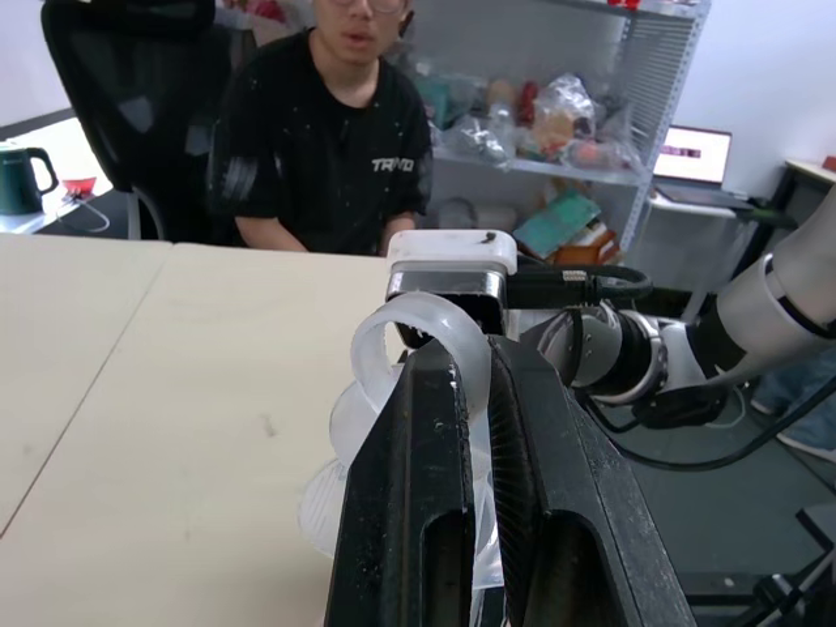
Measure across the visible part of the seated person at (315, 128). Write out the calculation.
Physical size ≈ 42.4 cm
Edge pixels: (216, 128), (429, 128)
Size in pixels = 429 - 216 = 213 px
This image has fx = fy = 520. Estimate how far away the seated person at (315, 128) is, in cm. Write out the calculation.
Depth = focal length * physical size / size in pixels = 520 * 42.4 / 213 = 103.5 cm
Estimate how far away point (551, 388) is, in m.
0.08
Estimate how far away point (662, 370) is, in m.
0.34
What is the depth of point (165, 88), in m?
1.03
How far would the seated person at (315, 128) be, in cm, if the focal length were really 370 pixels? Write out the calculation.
Depth = focal length * physical size / size in pixels = 370 * 42.4 / 213 = 73.7 cm
